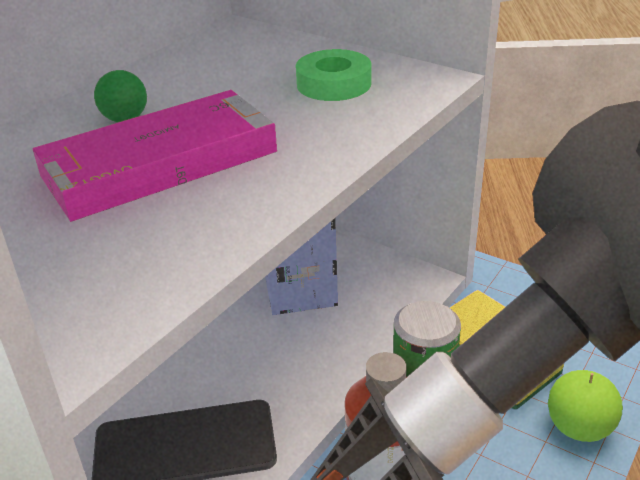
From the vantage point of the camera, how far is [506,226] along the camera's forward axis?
947 mm

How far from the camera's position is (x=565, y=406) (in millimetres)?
662

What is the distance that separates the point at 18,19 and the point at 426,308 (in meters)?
0.408

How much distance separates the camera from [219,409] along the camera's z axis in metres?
0.698

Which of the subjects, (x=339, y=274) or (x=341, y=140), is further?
(x=339, y=274)

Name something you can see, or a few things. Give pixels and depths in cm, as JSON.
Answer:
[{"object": "phone", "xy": [187, 444], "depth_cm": 66.8}, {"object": "box", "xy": [153, 153], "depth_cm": 56.6}]

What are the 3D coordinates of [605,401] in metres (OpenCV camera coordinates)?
(0.237, 0.134, 0.655)

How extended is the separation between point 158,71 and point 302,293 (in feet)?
0.845

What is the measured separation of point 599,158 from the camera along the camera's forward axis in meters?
0.419

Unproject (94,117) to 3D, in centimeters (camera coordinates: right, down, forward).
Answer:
(-19.2, -10.4, 67.1)

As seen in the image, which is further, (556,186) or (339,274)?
(339,274)

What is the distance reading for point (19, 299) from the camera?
1.159 feet

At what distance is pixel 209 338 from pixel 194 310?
0.325 meters

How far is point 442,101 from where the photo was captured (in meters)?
0.670

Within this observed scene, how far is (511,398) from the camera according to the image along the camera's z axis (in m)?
0.426

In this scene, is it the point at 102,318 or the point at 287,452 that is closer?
the point at 102,318

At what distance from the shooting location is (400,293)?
32.61 inches

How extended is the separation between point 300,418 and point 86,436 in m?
0.188
